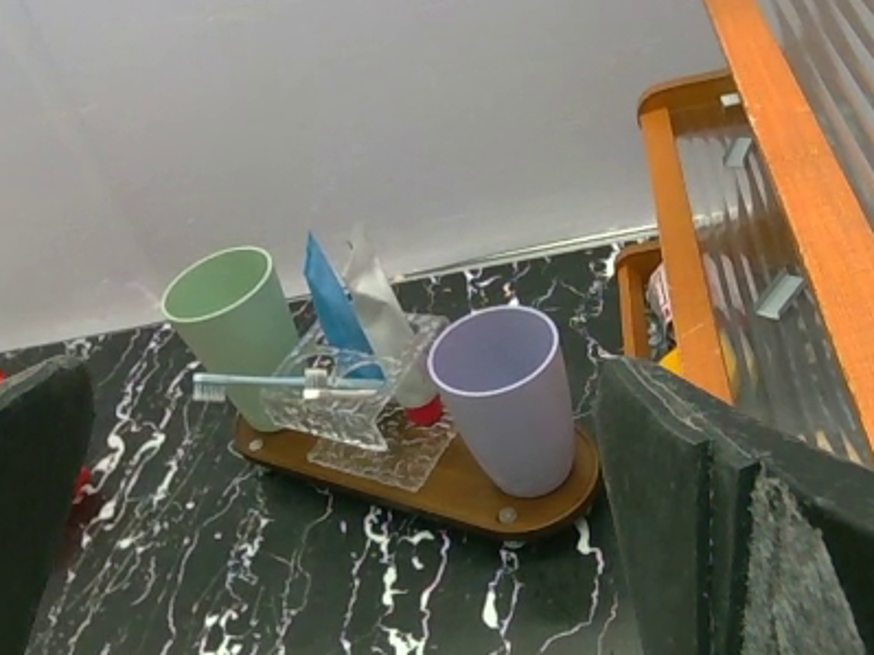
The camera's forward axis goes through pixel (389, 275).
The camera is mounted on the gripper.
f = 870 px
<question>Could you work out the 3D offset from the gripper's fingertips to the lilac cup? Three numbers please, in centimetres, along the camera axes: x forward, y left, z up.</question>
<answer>(39.0, -7.6, -3.6)</answer>
